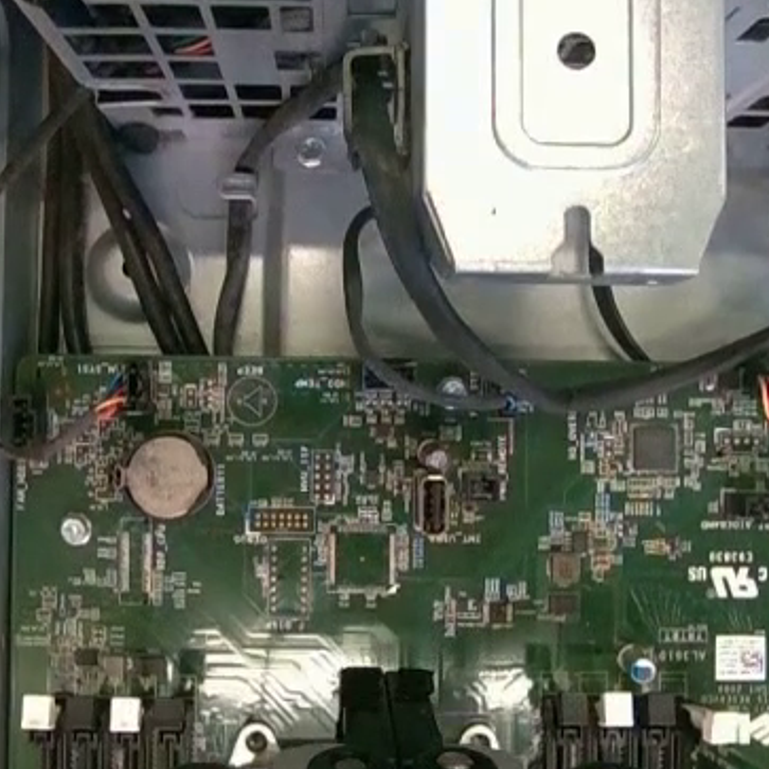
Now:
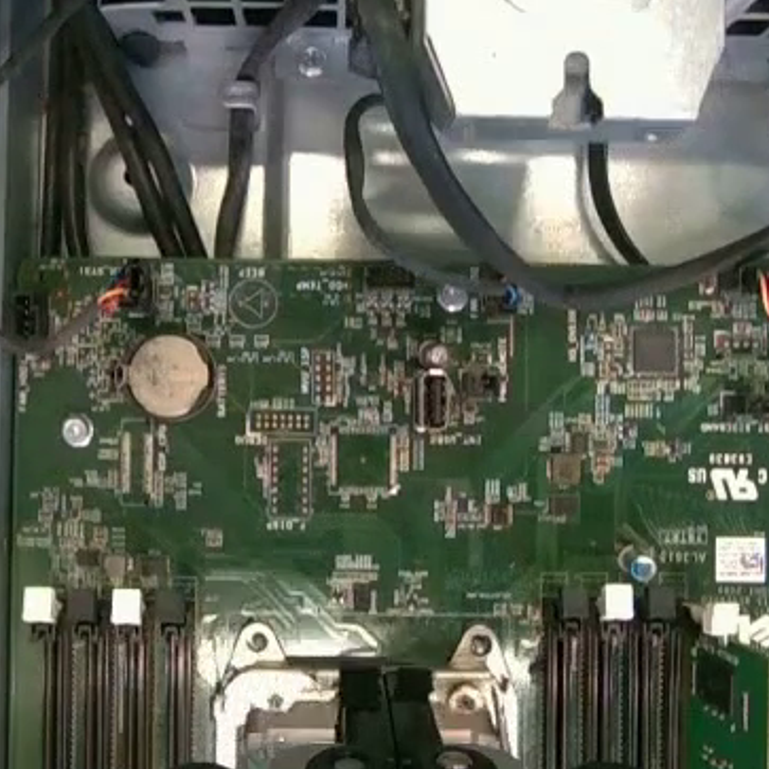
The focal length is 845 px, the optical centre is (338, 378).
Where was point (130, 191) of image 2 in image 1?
[128, 283]
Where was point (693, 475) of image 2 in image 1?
[693, 573]
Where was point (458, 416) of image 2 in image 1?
[458, 515]
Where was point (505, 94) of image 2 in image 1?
[505, 245]
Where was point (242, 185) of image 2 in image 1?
[241, 275]
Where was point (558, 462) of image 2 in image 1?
[557, 561]
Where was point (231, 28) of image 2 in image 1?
[230, 120]
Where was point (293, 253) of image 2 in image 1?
[292, 345]
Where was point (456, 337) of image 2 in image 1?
[455, 436]
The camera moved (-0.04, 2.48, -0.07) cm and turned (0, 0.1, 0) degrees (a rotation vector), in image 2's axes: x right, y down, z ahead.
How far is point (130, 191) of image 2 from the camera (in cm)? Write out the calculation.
In image 1: (128, 283)
Lens distortion: small
Corrected for the turn = (128, 283) rotated by (0, -0.1, 0) degrees = (126, 283)
Disparity in y = 283 − 191 = 92 px
Pixels from centre = 283 − 378 = -95 px
Depth = (focal length × move down − pixels from centre × move ahead) ÷ disparity = (845 × 2.48 − (-95) × (-0.07)) ÷ 92 = (2095.6 − 6.65) ÷ 92 = 2088.95 ÷ 92 = 22.7 cm
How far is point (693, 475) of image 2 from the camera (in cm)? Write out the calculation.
In image 1: (693, 573)
Lens distortion: small
Corrected for the turn = (693, 573) rotated by (0, -0.1, 0) degrees = (691, 573)
Disparity in y = 573 − 475 = 98 px
Pixels from centre = 573 − 378 = 195 px
Depth = (focal length × move down − pixels from centre × move ahead) ÷ disparity = (845 × 2.48 − 195 × (-0.07)) ÷ 98 = (2095.6 − (-13.65)) ÷ 98 = 2109.25 ÷ 98 = 21.5 cm
